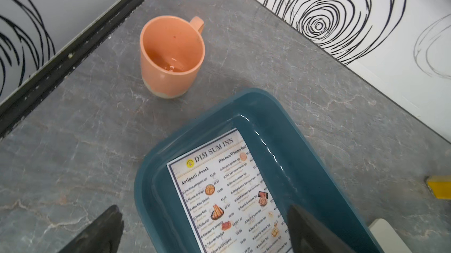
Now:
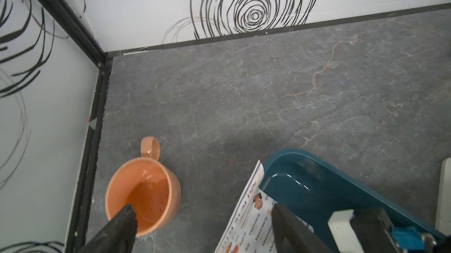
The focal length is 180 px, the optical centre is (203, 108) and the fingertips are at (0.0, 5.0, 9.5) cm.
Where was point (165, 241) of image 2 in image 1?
[151, 111]
